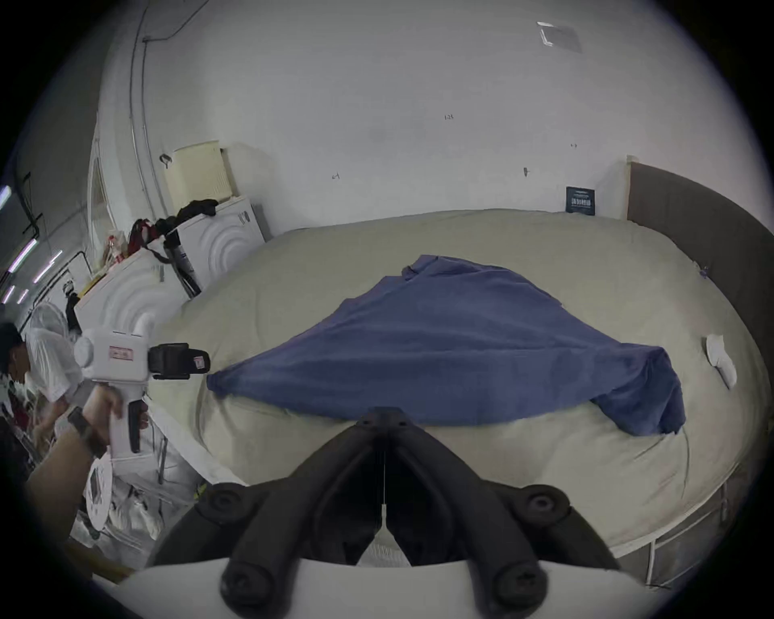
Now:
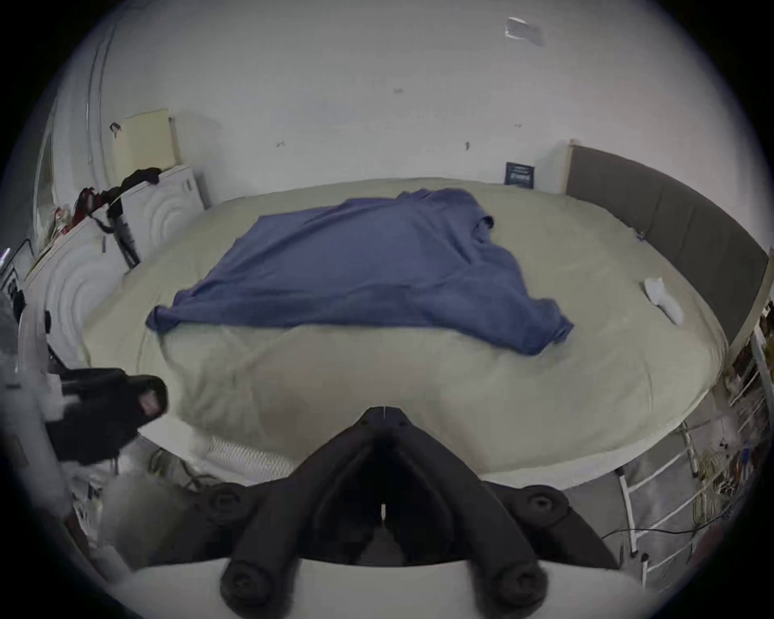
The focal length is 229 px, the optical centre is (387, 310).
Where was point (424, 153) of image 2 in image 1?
[482, 182]
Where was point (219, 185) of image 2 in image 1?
[278, 216]
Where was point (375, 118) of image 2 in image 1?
[429, 147]
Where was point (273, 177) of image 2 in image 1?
[331, 209]
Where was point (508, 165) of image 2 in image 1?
[568, 189]
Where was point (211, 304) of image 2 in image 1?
[272, 374]
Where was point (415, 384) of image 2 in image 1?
hidden
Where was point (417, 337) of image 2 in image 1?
[473, 437]
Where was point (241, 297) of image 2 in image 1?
[302, 371]
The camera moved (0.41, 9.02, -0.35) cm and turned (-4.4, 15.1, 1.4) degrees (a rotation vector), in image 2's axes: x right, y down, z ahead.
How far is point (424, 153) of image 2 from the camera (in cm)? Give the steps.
Same point in image 1: (482, 182)
Lens distortion: too large to triangulate
Estimated depth ≈ 95.2 cm
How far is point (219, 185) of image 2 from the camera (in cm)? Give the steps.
Same point in image 1: (278, 216)
Lens distortion: too large to triangulate
Estimated depth ≈ 106.0 cm
